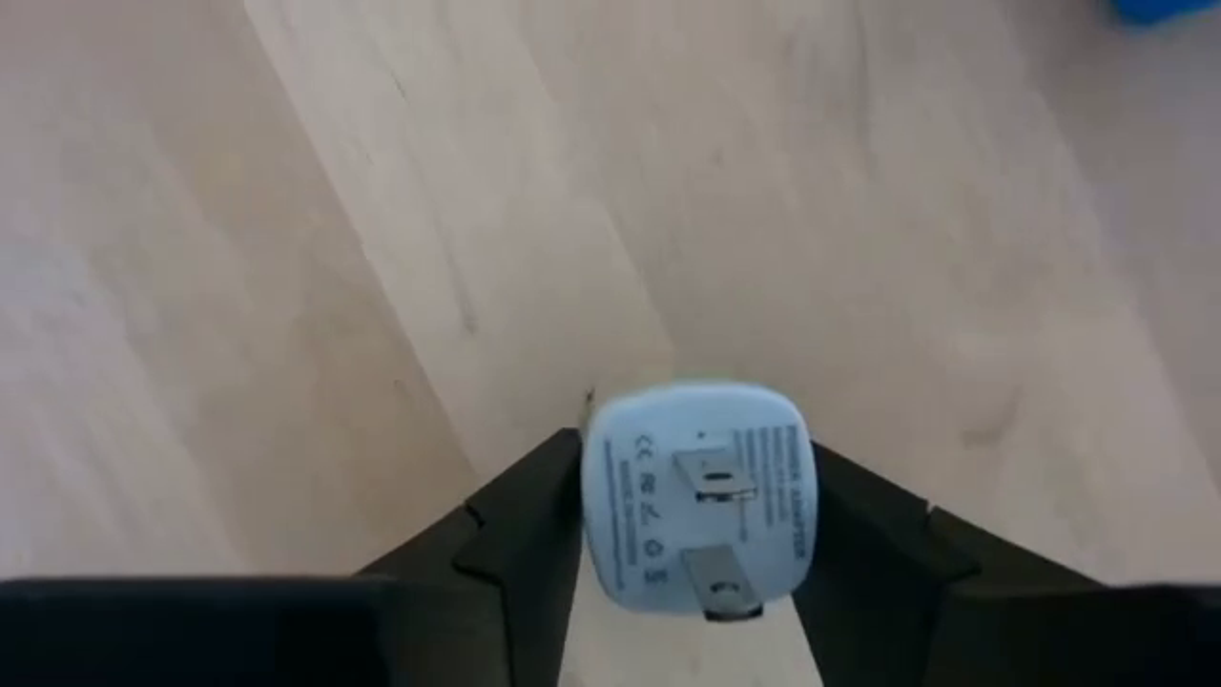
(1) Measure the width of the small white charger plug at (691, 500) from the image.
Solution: Roughly 1.2in
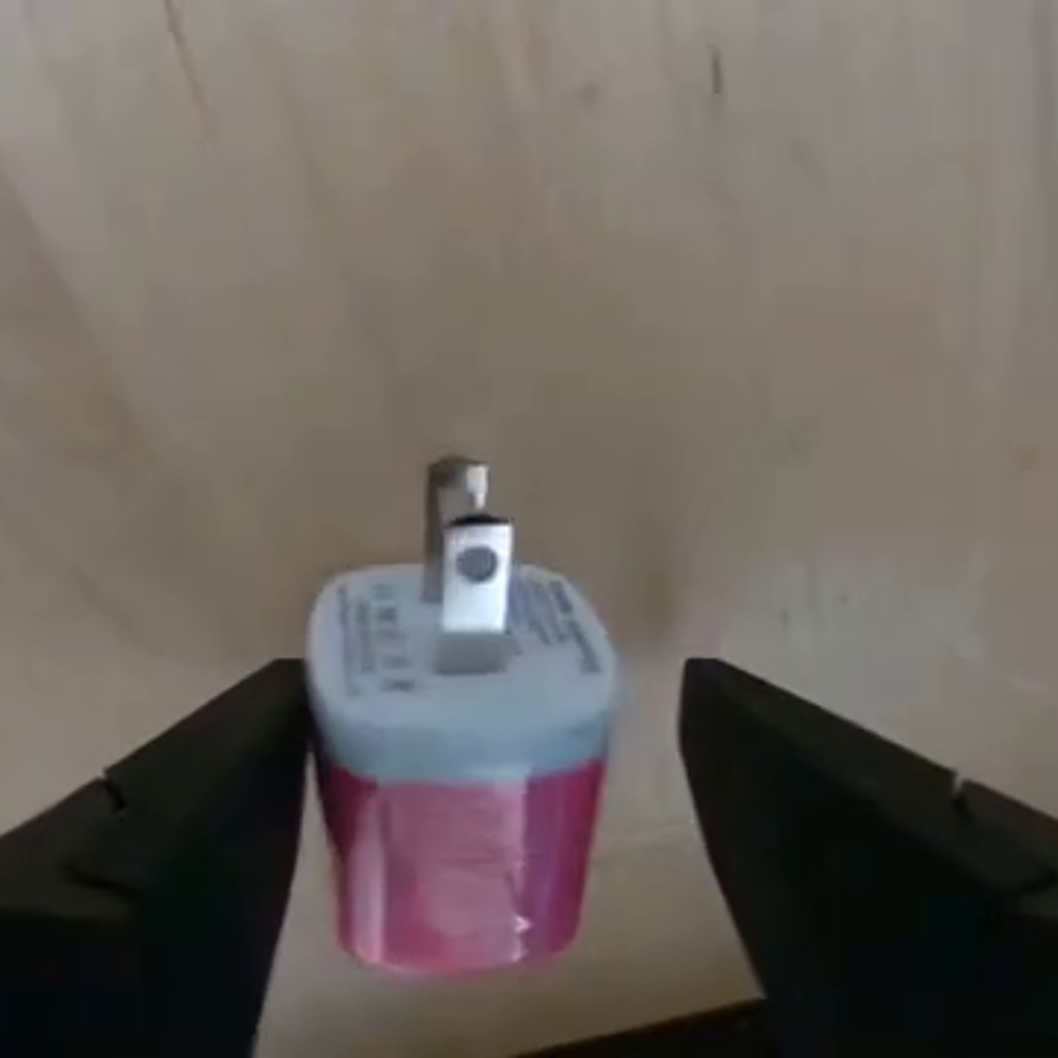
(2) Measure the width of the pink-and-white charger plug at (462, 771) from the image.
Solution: Roughly 1.2in
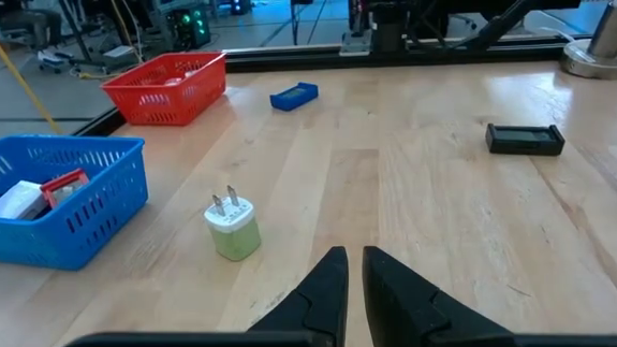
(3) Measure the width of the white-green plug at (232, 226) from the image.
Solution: Roughly 1.2in
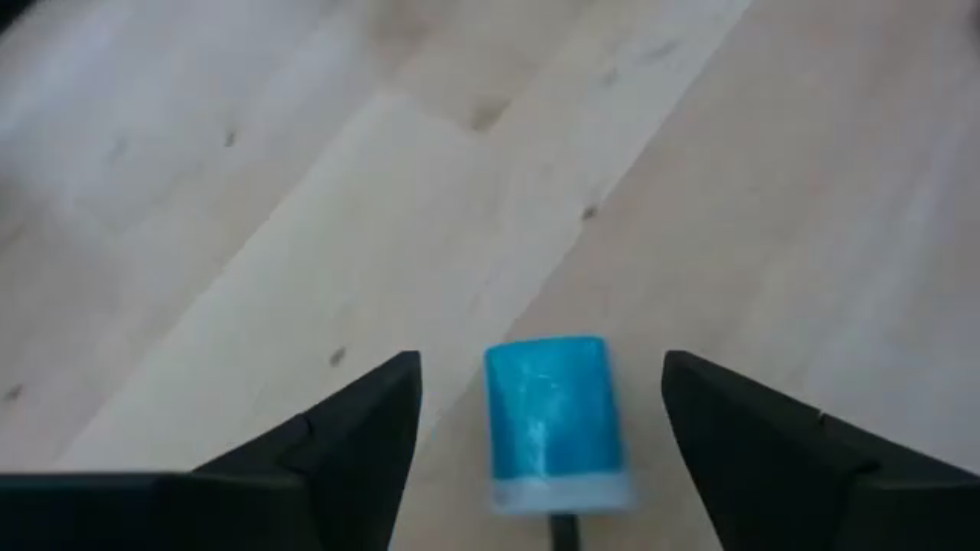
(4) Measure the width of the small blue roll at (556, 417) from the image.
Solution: Roughly 1.1in
